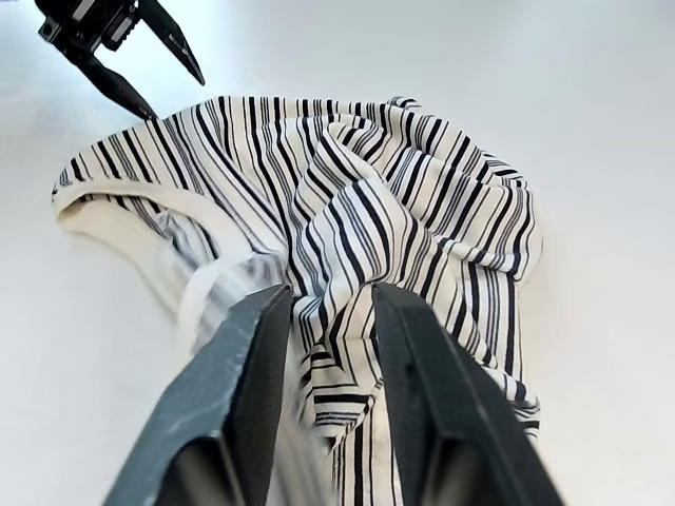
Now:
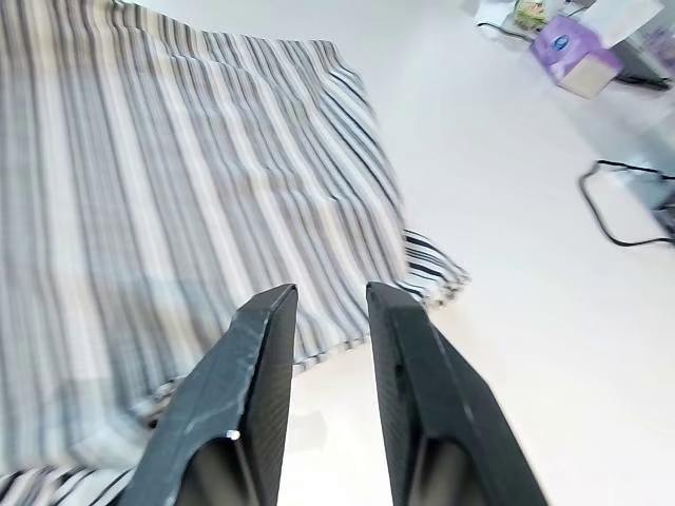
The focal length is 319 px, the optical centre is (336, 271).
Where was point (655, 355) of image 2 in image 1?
out of view
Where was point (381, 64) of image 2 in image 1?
[480, 35]
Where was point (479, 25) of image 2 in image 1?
out of view
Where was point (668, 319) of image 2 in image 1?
out of view
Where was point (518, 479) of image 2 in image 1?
on the gripper
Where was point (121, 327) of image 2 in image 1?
hidden
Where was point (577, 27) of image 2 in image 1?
out of view
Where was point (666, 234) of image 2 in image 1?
out of view
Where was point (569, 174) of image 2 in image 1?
out of view
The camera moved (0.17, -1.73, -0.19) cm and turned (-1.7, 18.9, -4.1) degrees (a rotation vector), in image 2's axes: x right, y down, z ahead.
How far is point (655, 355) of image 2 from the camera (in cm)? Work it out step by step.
In image 1: out of view, so can't triangulate
Depth ≈ 29.4 cm
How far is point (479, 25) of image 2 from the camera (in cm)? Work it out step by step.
In image 1: out of view, so can't triangulate
Depth ≈ 57.8 cm
